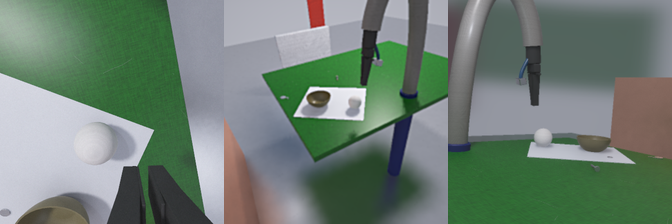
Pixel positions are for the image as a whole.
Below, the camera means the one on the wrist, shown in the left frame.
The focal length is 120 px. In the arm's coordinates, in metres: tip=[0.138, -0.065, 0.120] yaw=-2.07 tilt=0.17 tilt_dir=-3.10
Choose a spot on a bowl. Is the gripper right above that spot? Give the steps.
Bowl: at (54, 221)
Spot straight below the gripper: (125, 122)
Gap right in the picture ≈ -0.159 m
Gap up in the picture ≈ -0.207 m
Picture right, in the arm's axes = (cos(yaw), sin(yaw)) = (cos(-2.07), sin(-2.07)) = (-0.479, -0.878)
Picture up, in the arm's axes = (-sin(yaw), cos(yaw)) = (0.878, -0.479)
Move = gap right × picture right + gap up × picture up = -0.159 × (-0.479, -0.878) + (-0.207) × (0.878, -0.479) = (-0.106, 0.239) m
Target = tip + move = (0.138, -0.065) + (-0.106, 0.239) = (0.032, 0.174) m
Distance to move = √((-0.106)² + 0.239²) = 0.261 m
Lined up (within 0.02 m)? 0.261 ≥ 0.02, so no
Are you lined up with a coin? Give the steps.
Coin: at (5, 212)
Spot straight below the gripper: (125, 122)
Gap right in the picture ≈ -0.248 m
Gap up in the picture ≈ -0.174 m
Picture right, in the arm's axes = (cos(yaw), sin(yaw)) = (cos(-2.07), sin(-2.07)) = (-0.479, -0.878)
Picture up, in the arm's axes = (-sin(yaw), cos(yaw)) = (0.878, -0.479)
Move = gap right × picture right + gap up × picture up = -0.248 × (-0.479, -0.878) + (-0.174) × (0.878, -0.479) = (-0.034, 0.301) m
Target = tip + move = (0.138, -0.065) + (-0.034, 0.301) = (0.104, 0.236) m
Distance to move = √((-0.034)² + 0.301²) = 0.303 m
Lined up (within 0.02 m)? 0.303 ≥ 0.02, so no
